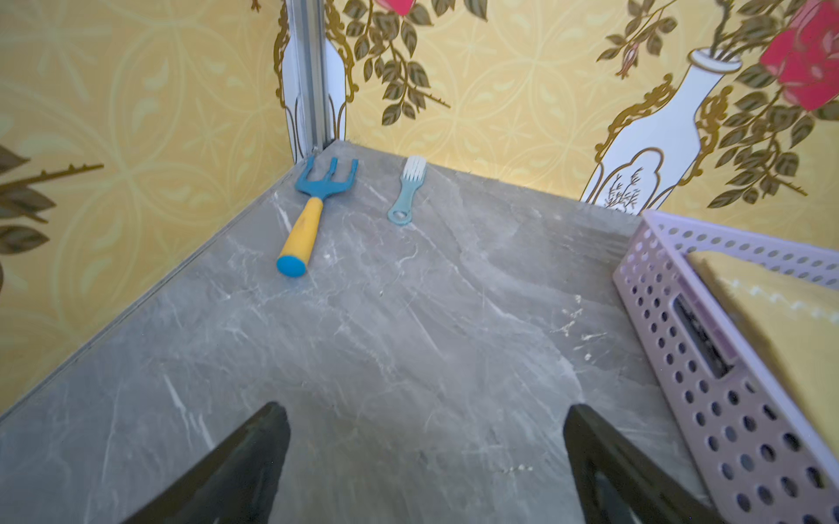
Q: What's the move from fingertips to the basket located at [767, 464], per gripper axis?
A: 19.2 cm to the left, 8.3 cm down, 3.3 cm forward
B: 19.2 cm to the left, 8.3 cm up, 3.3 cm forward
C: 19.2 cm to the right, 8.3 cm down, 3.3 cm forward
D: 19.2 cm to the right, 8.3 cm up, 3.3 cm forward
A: C
